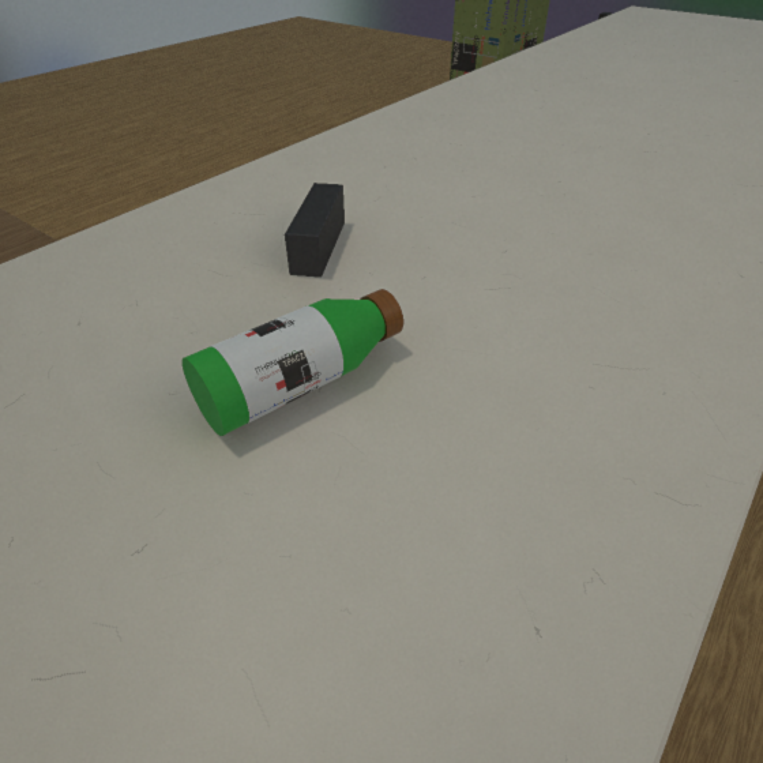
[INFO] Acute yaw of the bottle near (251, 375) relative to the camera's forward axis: 52°
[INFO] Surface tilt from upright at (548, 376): 90°
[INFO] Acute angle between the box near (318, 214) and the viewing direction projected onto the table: 9°
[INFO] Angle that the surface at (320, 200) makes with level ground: 0°
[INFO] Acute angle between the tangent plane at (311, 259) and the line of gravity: 0°
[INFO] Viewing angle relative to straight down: 48°
